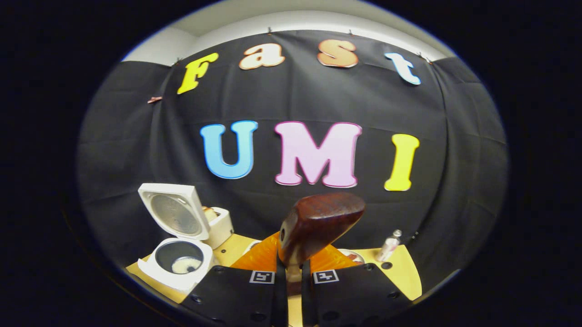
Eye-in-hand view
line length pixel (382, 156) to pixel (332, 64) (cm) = 57.4
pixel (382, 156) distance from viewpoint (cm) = 57.3
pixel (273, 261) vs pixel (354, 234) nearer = pixel (273, 261)
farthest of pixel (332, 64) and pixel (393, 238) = pixel (332, 64)
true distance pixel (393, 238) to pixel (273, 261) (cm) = 56.0
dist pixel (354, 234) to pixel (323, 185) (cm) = 36.1
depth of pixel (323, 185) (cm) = 63.1
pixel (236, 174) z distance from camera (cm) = 66.4
